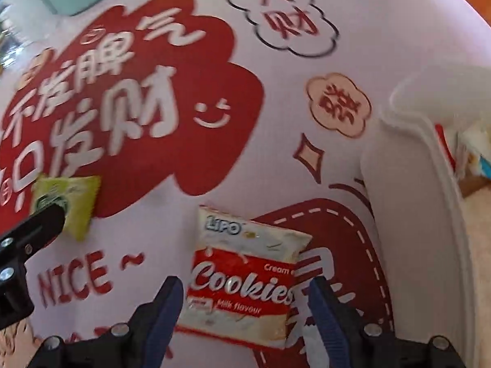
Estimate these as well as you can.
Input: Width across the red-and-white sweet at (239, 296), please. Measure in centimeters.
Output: about 6 centimeters
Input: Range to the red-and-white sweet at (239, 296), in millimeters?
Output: about 132 millimeters
